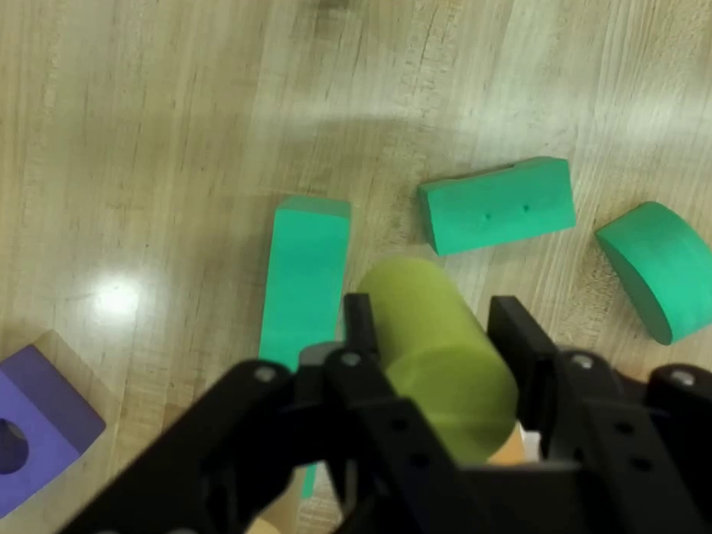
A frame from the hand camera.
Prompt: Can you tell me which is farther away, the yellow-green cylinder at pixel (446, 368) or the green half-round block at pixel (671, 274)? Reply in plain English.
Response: The green half-round block, it's more distant.

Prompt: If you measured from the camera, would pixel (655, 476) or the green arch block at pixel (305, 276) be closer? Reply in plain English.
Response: Should be pixel (655, 476).

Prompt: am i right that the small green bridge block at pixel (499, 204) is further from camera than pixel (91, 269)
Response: No

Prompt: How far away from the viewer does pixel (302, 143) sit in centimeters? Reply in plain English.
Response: About 33.4 cm.

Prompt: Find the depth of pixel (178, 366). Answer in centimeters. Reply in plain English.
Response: Approximately 36.5 cm.

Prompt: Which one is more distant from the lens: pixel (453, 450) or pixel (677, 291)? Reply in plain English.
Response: Pixel (677, 291) sits farther back.

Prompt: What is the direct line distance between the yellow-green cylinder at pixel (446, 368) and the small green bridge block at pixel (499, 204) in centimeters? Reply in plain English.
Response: Roughly 17.8 cm.

